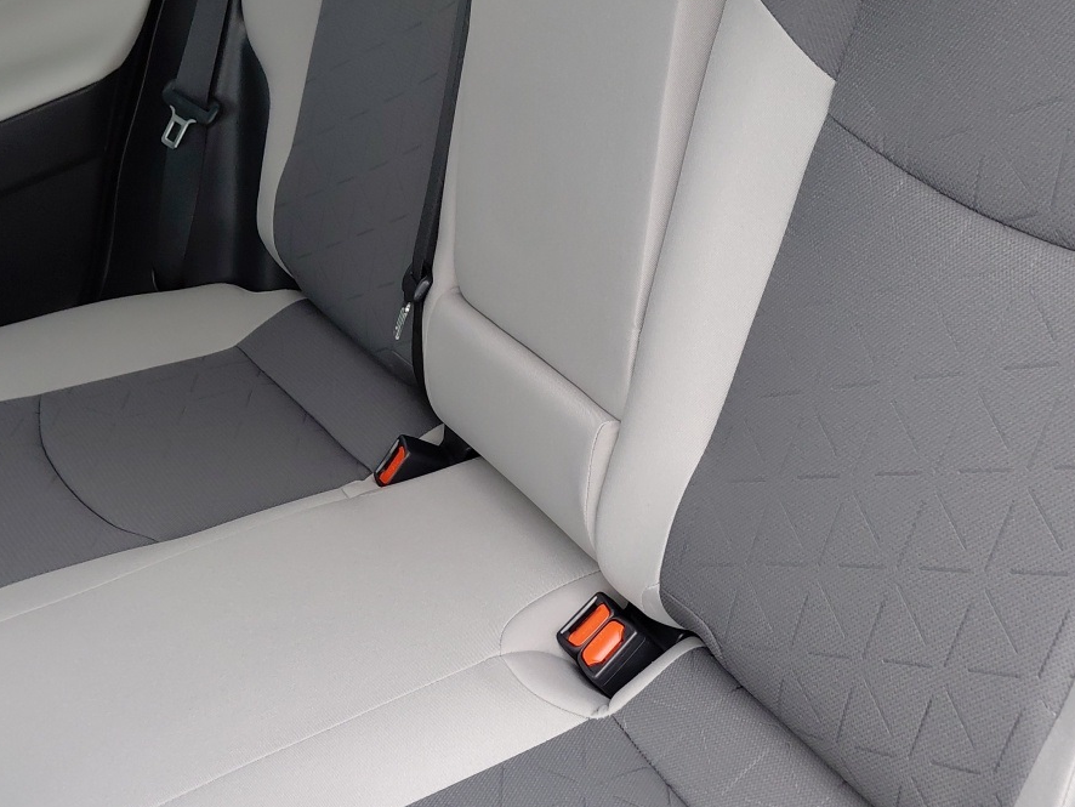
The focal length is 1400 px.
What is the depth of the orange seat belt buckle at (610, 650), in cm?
103.4
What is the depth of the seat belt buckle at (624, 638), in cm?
103.4
